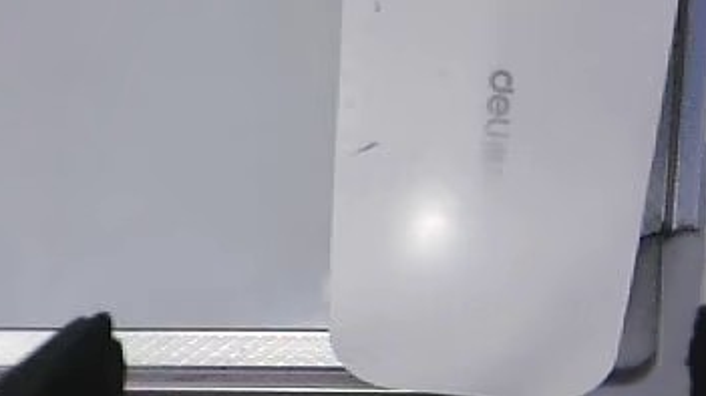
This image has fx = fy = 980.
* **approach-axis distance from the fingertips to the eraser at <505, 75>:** 84 millimetres
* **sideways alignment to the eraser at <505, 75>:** Right 22 millimetres
